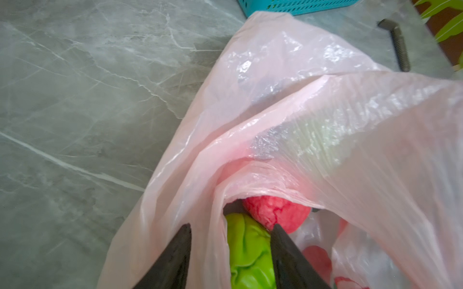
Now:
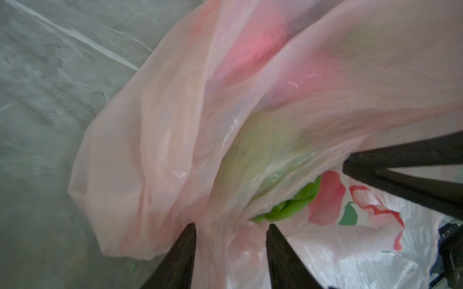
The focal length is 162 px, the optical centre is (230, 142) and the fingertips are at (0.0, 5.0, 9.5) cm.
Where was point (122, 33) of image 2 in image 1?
[135, 166]
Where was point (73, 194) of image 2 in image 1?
out of view
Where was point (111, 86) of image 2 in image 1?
[128, 209]
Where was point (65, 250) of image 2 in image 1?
out of view
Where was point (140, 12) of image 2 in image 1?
[147, 146]
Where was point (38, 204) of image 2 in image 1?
out of view
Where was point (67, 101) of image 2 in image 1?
[98, 230]
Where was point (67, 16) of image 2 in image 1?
[99, 164]
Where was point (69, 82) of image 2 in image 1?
[100, 214]
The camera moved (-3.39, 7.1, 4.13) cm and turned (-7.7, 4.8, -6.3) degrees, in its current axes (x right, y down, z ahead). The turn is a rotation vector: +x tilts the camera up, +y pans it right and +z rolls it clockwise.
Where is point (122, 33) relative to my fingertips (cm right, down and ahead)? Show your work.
Same point in image 1: (135, 166)
Lens distortion: small, but non-square pixels can throw off triangulation
Depth by eye ≈ 13.1 cm
Right of the camera ≈ -8.8 cm
Down from the camera ≈ -8.3 cm
Offset = (right, down, depth) - fingertips = (-8.8, -8.3, 13.1) - (0.0, 5.0, 9.5) = (-8.8, -13.3, 3.6) cm
Between the fingers? no
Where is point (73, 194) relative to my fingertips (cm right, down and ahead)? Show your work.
Same point in image 1: out of view, so can't triangulate
Depth by eye ≈ 10.9 cm
Right of the camera ≈ -10.6 cm
Down from the camera ≈ 3.3 cm
Offset = (right, down, depth) - fingertips = (-10.6, 3.3, 10.9) - (0.0, 5.0, 9.5) = (-10.6, -1.7, 1.4) cm
Between the fingers? no
